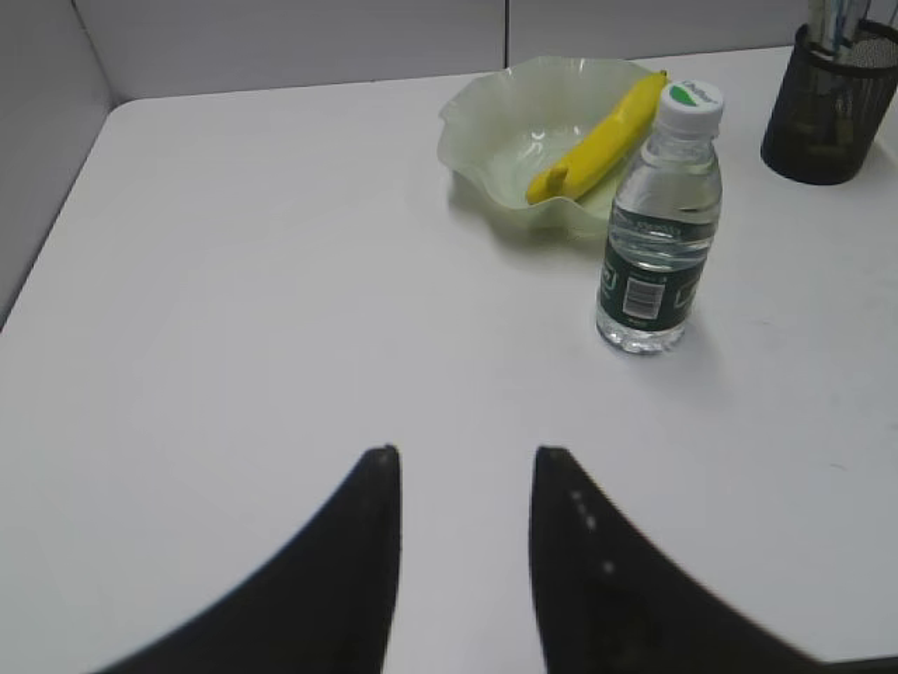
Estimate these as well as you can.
Considering the location of the bottle seen at (665, 211), what displacement along the camera's left/right, up/down and forward/back would the pen holder seen at (831, 106) need to reach it? (in centimetres)
=> 17 centimeters to the left, 10 centimeters down and 15 centimeters back.
From this view, does the bottle seen at (665, 211) appear narrower than 3 centimeters? Answer yes or no.
=> No.
